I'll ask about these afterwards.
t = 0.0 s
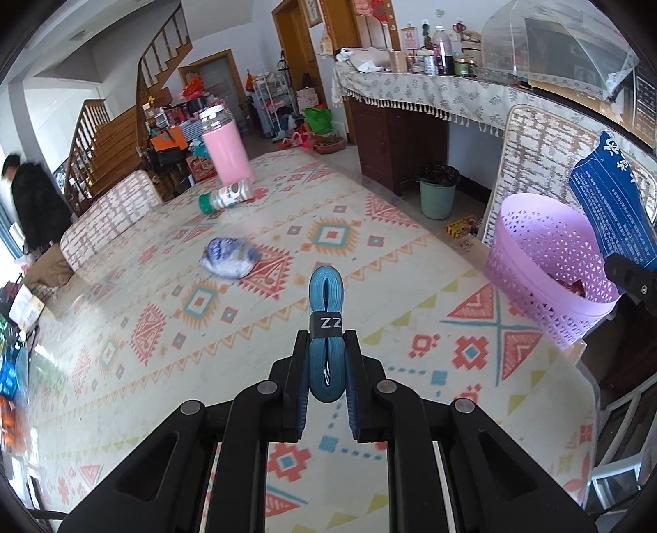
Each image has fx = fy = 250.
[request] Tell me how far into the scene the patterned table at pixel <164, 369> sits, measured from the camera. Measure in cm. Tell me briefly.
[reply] About 22.5 centimeters from the camera.
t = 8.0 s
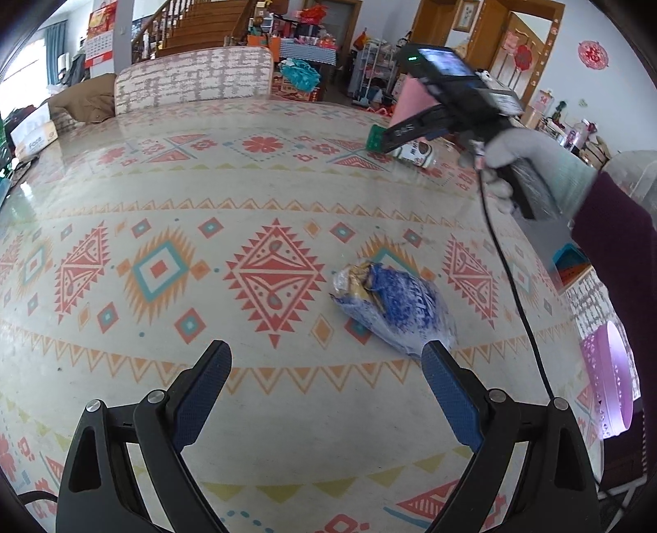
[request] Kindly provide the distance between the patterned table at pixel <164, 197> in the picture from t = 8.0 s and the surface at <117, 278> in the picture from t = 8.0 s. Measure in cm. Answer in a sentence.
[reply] I get 10.1 centimeters.
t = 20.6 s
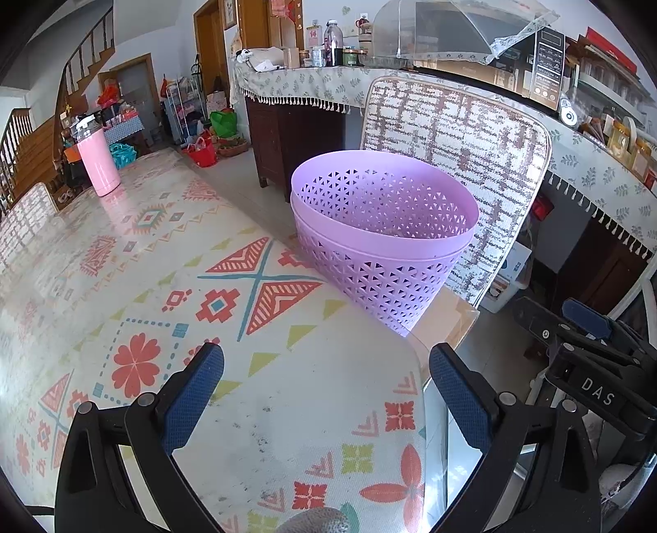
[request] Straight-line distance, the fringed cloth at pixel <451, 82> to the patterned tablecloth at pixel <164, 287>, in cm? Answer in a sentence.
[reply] They're about 84.1 centimeters apart.
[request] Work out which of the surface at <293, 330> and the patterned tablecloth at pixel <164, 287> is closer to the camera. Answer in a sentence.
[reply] The nearer one is the surface at <293, 330>.
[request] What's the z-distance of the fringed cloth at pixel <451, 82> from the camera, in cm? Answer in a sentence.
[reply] I'd say 51.9 centimeters.
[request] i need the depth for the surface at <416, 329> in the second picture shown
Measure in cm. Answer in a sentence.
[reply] It's roughly 14.5 centimeters from the lens.
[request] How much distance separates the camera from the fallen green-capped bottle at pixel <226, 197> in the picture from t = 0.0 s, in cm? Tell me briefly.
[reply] About 41.5 centimeters.
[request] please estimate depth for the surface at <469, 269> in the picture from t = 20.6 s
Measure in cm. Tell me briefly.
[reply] Somewhere near 49.4 centimeters.
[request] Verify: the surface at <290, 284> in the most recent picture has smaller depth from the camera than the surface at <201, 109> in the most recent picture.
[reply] yes
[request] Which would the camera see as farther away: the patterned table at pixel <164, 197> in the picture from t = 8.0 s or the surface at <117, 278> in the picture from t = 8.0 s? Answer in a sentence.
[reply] My answer is the patterned table at pixel <164, 197> in the picture from t = 8.0 s.
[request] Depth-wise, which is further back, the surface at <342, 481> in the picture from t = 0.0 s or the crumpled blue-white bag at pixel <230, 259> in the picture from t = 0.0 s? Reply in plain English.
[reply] Probably the crumpled blue-white bag at pixel <230, 259> in the picture from t = 0.0 s.
